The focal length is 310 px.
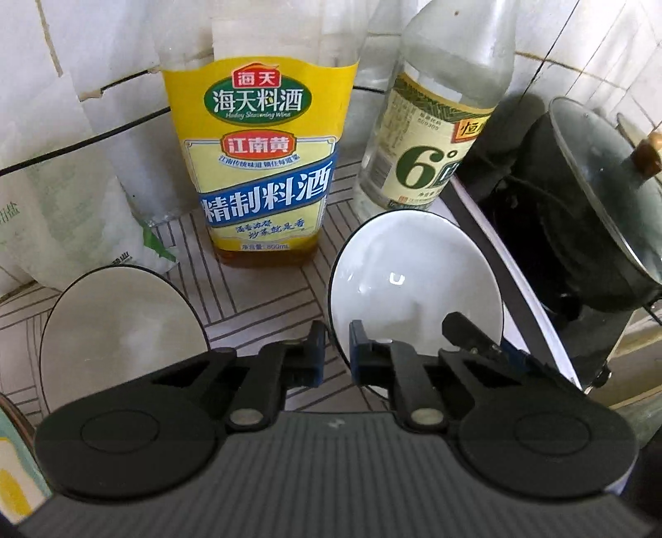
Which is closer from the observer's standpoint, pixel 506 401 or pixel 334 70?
pixel 506 401

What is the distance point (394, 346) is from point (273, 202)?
0.088 m

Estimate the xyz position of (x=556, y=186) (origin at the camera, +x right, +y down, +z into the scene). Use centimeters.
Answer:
(19.7, -6.7, 22.0)

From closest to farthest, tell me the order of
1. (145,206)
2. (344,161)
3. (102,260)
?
(102,260) < (145,206) < (344,161)

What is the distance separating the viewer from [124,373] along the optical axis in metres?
0.162

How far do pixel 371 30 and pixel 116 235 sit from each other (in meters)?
0.195

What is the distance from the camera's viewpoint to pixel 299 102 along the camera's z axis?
0.098 metres

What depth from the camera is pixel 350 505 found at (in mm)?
38

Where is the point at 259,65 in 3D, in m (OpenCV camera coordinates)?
(-0.024, -0.062, 0.082)

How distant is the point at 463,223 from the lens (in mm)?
258

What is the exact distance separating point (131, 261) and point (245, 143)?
4.29 inches

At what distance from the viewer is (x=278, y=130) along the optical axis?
0.108 metres

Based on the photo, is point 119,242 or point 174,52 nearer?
point 174,52

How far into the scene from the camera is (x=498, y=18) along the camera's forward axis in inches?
3.80

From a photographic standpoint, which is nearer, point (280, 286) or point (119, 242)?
point (119, 242)

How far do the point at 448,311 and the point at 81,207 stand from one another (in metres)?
0.233

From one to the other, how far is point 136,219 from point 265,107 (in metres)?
0.114

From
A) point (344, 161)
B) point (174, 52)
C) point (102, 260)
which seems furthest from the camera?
point (344, 161)

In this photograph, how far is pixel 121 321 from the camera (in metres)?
0.158

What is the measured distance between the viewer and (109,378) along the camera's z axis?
15.3 cm

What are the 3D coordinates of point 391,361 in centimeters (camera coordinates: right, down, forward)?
(1.7, 3.1, 9.1)

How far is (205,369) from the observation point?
0.264 feet

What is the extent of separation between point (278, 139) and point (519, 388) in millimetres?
115
